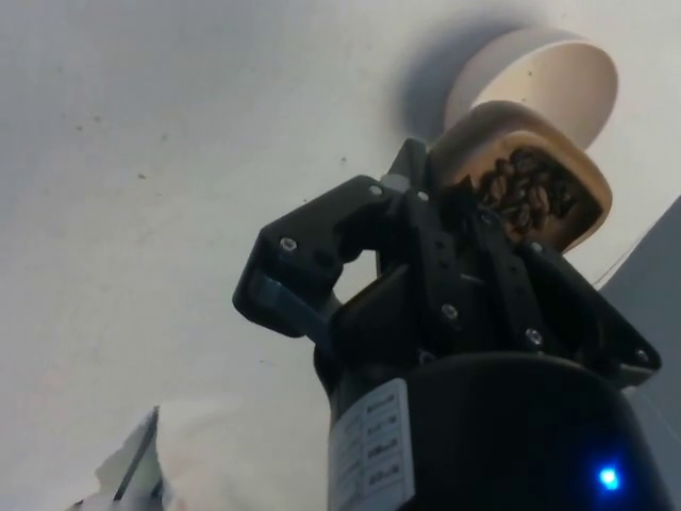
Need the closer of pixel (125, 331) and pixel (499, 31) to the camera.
pixel (499, 31)
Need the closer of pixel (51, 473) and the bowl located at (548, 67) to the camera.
bowl located at (548, 67)
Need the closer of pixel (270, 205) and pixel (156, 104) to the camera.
pixel (156, 104)
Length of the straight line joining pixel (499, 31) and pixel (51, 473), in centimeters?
55.6
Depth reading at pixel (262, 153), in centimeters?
44.0
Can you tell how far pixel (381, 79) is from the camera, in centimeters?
43.0
